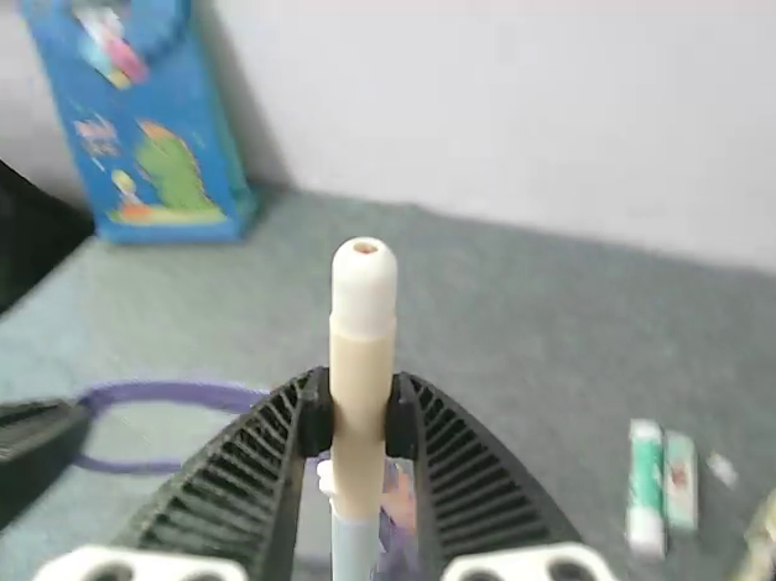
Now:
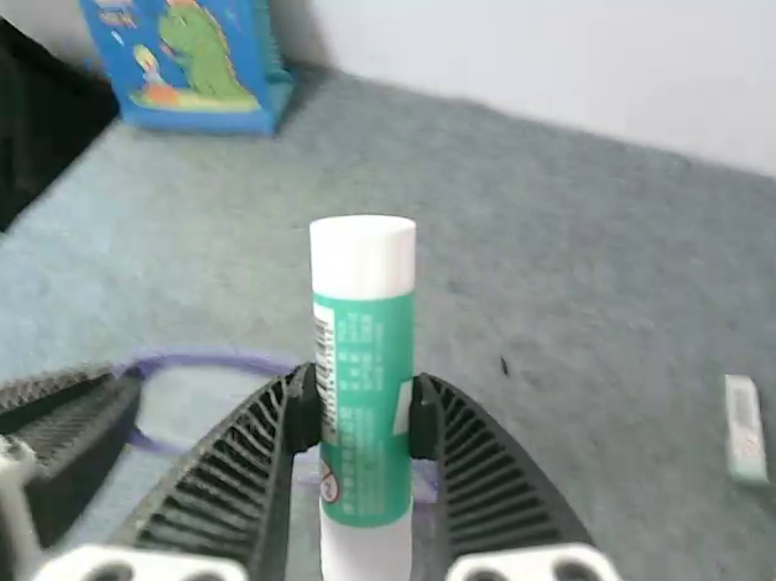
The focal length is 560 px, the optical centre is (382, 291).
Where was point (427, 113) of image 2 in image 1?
[376, 218]
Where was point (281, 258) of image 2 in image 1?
[242, 349]
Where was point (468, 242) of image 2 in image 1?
[414, 324]
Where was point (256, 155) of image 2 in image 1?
[222, 259]
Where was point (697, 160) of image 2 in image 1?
[607, 244]
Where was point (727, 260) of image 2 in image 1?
[640, 325]
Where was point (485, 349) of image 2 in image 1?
hidden
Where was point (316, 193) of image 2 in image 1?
[276, 289]
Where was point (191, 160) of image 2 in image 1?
[161, 266]
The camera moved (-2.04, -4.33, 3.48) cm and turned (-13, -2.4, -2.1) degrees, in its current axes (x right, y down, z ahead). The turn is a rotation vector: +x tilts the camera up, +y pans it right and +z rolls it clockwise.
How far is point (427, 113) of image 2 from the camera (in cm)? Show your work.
In image 1: (376, 218)
Lens distortion: small
Corrected for the turn = (376, 218) rotated by (13, 2.4, 2.1) degrees = (405, 83)
Parallax in y = 83 − 113 = -30 px
Pixels from centre = 83 − 291 = -208 px
Depth = (focal length × move down − pixels from centre × move ahead) ÷ parallax = (560 × (-4.33) − (-208) × 3.48) ÷ (-30) = (-2424.8 − (-723.84)) ÷ (-30) = -1700.96 ÷ (-30) = 56.7 cm
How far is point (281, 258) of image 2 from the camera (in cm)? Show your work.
In image 1: (242, 349)
Lens distortion: small
Corrected for the turn = (242, 349) rotated by (13, 2.4, 2.1) degrees = (267, 217)
Parallax in y = 217 − 258 = -41 px
Pixels from centre = 217 − 291 = -74 px
Depth = (focal length × move down − pixels from centre × move ahead) ÷ parallax = (560 × (-4.33) − (-74) × 3.48) ÷ (-41) = (-2424.8 − (-257.52)) ÷ (-41) = -2167.28 ÷ (-41) = 52.9 cm
